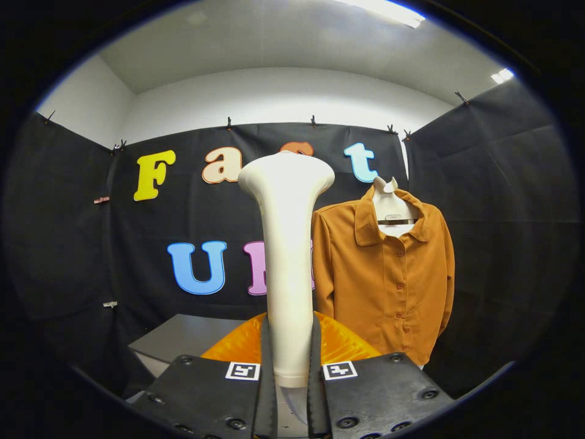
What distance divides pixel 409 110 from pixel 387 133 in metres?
0.55

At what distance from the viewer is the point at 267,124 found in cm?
104.7

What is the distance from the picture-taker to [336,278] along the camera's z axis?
44.8 centimetres

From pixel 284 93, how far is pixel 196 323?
5.071ft

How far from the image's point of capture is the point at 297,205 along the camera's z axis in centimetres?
13.9

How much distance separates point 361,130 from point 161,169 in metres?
1.25

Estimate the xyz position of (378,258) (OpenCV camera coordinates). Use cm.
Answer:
(21.2, 10.8, 45.4)

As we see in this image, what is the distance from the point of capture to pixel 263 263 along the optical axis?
0.95 meters

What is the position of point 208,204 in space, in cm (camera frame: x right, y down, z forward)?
(-41.8, -8.8, 92.8)

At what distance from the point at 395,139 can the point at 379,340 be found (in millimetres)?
1394

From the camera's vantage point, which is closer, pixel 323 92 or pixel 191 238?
pixel 191 238

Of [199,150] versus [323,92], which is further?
[323,92]

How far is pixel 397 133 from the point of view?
119.9 cm

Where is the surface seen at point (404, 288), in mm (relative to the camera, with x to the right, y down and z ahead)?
(296, 203, 435)

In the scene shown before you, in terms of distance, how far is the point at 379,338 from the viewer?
40.8 centimetres

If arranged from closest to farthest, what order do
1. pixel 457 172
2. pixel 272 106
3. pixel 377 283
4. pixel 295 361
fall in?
pixel 295 361
pixel 377 283
pixel 457 172
pixel 272 106

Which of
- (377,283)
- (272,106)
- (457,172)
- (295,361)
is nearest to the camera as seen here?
(295,361)

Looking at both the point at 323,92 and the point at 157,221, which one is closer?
the point at 157,221

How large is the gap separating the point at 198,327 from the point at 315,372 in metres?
0.62

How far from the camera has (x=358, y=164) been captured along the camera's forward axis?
1091mm

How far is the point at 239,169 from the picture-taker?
3.215 ft

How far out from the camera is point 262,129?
103.5 centimetres
